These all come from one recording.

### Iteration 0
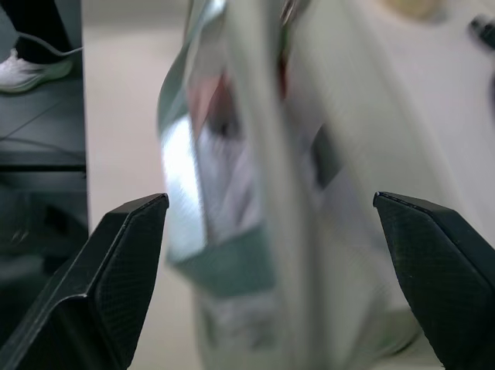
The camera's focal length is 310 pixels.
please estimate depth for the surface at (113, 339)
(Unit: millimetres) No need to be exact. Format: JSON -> {"answer_mm": 62}
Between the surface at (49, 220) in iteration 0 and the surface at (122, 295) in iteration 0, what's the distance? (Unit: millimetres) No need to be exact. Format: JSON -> {"answer_mm": 494}

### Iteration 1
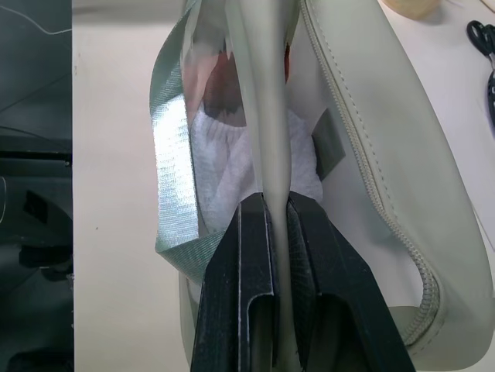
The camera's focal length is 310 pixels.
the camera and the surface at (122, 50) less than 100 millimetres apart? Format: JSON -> {"answer": false}

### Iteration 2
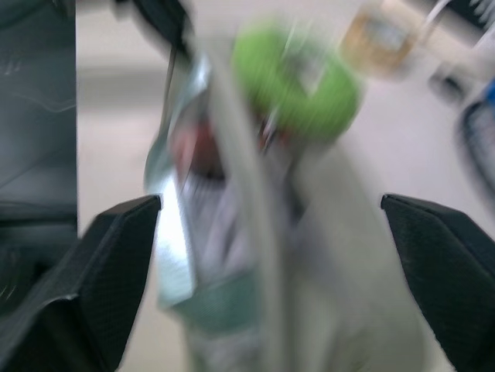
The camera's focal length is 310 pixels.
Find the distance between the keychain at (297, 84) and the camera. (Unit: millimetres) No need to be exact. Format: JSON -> {"answer_mm": 158}
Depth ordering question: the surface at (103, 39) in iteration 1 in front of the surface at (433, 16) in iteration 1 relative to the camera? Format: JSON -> {"answer": true}

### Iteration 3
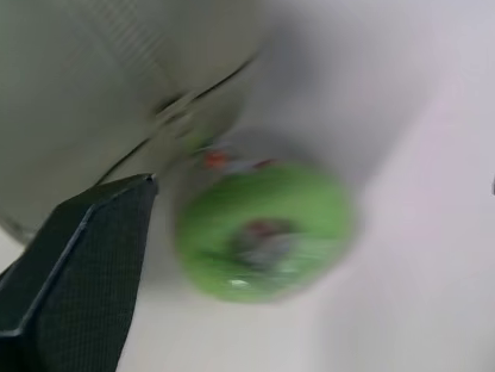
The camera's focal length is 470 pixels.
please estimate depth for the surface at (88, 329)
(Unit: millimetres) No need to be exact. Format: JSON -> {"answer_mm": 71}
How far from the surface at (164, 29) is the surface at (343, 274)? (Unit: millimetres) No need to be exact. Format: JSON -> {"answer_mm": 109}
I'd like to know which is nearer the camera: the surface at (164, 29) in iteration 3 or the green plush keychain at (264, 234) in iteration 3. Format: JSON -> {"answer": "surface at (164, 29) in iteration 3"}
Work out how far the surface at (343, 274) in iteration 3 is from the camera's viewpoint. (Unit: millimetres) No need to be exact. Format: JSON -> {"answer_mm": 176}
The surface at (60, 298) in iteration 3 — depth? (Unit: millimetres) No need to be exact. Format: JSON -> {"answer_mm": 66}
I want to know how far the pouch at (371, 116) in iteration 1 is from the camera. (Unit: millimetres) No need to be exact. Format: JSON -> {"answer_mm": 95}
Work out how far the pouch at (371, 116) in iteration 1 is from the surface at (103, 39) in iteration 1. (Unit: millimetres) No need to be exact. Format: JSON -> {"answer_mm": 270}
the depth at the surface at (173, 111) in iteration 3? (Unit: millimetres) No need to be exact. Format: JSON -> {"answer_mm": 142}
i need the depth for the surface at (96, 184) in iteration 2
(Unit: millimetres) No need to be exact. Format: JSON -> {"answer_mm": 283}
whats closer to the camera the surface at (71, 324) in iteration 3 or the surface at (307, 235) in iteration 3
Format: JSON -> {"answer": "surface at (71, 324) in iteration 3"}
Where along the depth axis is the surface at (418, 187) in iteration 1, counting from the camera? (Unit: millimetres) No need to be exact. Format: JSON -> {"answer_mm": 89}
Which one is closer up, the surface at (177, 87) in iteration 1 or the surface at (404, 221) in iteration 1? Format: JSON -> {"answer": "surface at (404, 221) in iteration 1"}
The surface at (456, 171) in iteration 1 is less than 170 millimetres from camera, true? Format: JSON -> {"answer": true}
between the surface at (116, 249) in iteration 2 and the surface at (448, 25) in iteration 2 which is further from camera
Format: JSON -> {"answer": "surface at (448, 25) in iteration 2"}
